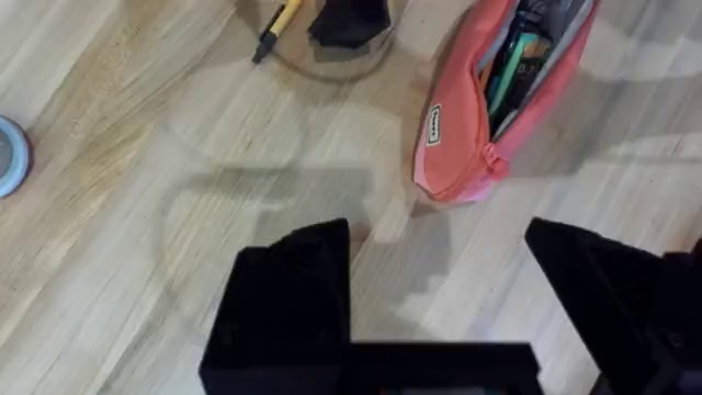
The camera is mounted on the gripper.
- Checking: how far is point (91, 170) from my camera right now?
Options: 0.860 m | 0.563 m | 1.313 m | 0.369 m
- 0.369 m
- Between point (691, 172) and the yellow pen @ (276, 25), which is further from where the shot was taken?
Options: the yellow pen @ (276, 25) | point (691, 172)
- point (691, 172)
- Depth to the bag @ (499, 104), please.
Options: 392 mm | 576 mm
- 392 mm
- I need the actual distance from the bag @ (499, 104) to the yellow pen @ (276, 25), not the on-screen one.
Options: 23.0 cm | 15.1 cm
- 23.0 cm
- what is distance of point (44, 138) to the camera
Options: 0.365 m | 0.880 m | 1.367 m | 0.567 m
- 0.365 m
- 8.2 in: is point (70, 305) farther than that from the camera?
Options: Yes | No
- Yes
